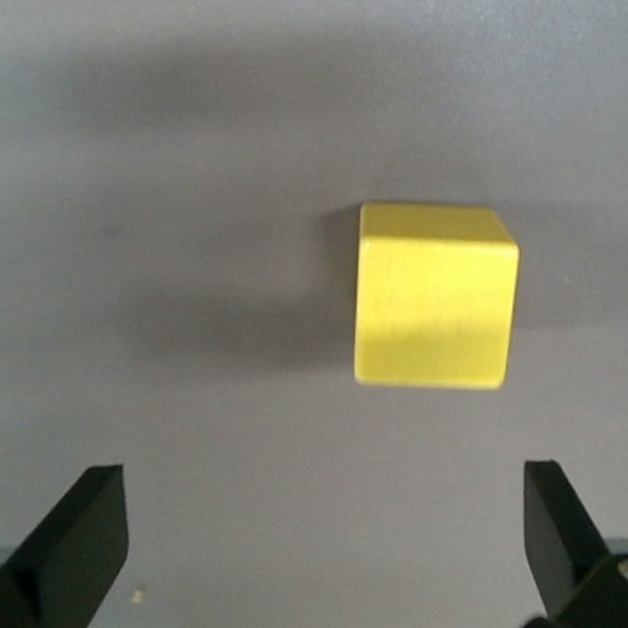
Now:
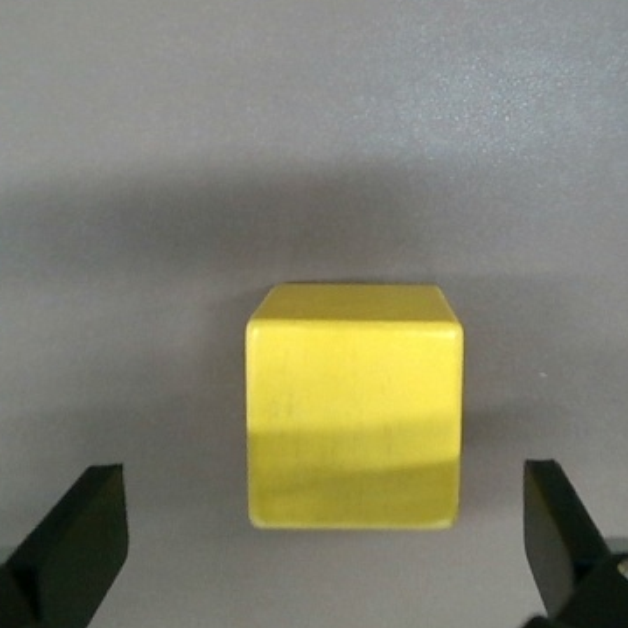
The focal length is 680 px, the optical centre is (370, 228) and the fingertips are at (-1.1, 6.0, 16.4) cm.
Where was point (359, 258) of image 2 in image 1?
[430, 179]
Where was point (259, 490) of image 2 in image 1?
[363, 359]
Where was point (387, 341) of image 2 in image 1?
[463, 257]
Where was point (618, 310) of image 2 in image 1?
out of view
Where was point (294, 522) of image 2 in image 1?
[386, 378]
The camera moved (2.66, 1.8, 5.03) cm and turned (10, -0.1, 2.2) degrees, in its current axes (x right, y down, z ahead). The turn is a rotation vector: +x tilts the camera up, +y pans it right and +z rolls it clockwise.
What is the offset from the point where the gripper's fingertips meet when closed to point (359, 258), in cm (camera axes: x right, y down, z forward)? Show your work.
Same point in image 1: (430, 179)
Lens distortion: small
Without the rotation = (430, 179) rotated by (-10, 0.1, -2.2) degrees = (432, 296)
Disparity in x = 432 - 359 = 73 px
Pixels from centre = 432 - 370 = 62 px
Depth = (focal length * move right - pixels from centre * move ahead) / disparity = (680 * 2.66 - 62 * 5.03) / 73 = (1808.8 - 311.86) / 73 = 1496.94 / 73 = 20.5 cm
Right of the camera = (x - centre x) * depth / focal length = (359 - 370) * 20.5 / 680 = -0.3 cm
Down from the camera = (y - centre y) * depth / focal length = (258 - 228) * 20.5 / 680 = 0.9 cm
Offset = (right, down, depth) - fingertips = (-0.3, 0.9, 20.5) - (-1.1, 6.0, 16.4) = (0.8, -5.1, 4.1) cm
Between the fingers? no
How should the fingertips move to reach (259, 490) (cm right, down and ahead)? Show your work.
Same point in image 1: (363, 359)
Lens distortion: small
Without the rotation = (363, 359) rotated by (-10, 0.1, -2.2) degrees = (372, 488)
Disparity in x = 372 - 259 = 113 px
Pixels from centre = 372 - 370 = 2 px
Depth = (focal length * move right - pixels from centre * move ahead) / disparity = (680 * 2.66 - 2 * 5.03) / 113 = (1808.8 - 10.06) / 113 = 1798.74 / 113 = 15.9 cm
Right of the camera = (x - centre x) * depth / focal length = (259 - 370) * 15.9 / 680 = -2.6 cm
Down from the camera = (y - centre y) * depth / focal length = (490 - 228) * 15.9 / 680 = 6.1 cm
Offset = (right, down, depth) - fingertips = (-2.6, 6.1, 15.9) - (-1.1, 6.0, 16.4) = (-1.5, 0.1, -0.5) cm
Between the fingers? yes
